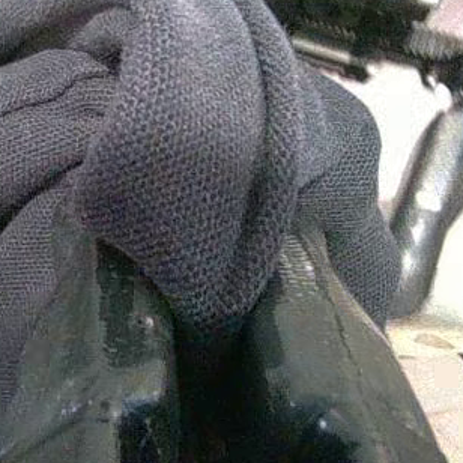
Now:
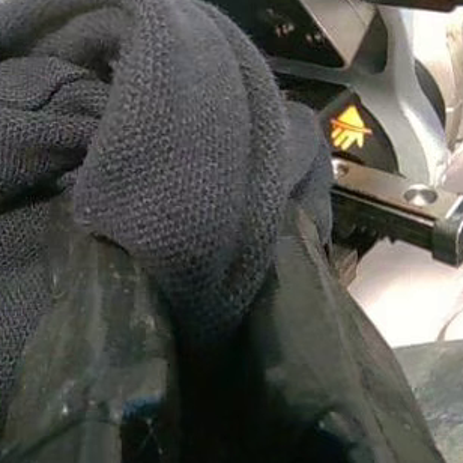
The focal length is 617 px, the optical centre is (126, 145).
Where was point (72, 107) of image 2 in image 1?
moved
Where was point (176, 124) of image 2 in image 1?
moved
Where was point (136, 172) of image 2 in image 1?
moved
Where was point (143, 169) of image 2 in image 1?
moved
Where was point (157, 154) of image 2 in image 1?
moved
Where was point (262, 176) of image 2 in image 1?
on the gripper
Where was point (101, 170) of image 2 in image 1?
on the gripper
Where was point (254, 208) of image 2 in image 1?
on the gripper
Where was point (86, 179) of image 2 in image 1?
on the gripper
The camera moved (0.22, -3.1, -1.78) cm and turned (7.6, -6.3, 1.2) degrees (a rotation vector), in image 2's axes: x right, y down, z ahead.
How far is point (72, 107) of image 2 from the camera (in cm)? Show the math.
In image 1: it moved, so can't triangulate
Estimated depth ≈ 9.3 cm
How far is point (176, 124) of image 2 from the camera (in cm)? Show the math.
In image 1: it moved, so can't triangulate
Estimated depth ≈ 6.6 cm
